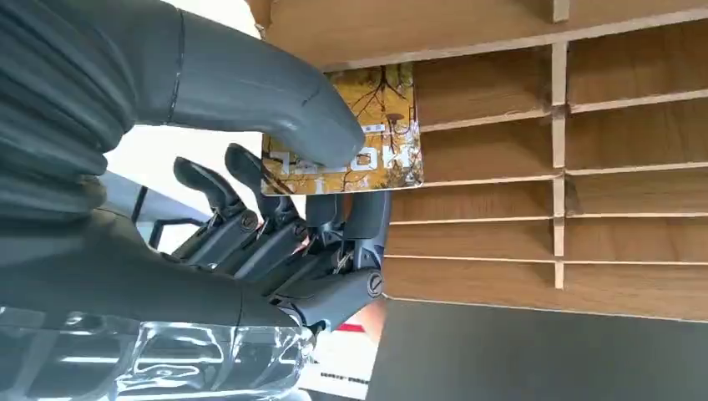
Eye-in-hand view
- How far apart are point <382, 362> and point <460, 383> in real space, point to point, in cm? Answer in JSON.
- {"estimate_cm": 5.9}
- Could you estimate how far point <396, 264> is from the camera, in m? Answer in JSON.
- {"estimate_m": 0.229}
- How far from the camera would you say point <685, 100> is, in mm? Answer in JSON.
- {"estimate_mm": 125}
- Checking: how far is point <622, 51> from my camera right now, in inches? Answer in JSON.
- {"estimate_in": 4.5}
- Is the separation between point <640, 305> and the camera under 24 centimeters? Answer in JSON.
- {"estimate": true}
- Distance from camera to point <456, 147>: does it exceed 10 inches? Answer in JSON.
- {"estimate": false}
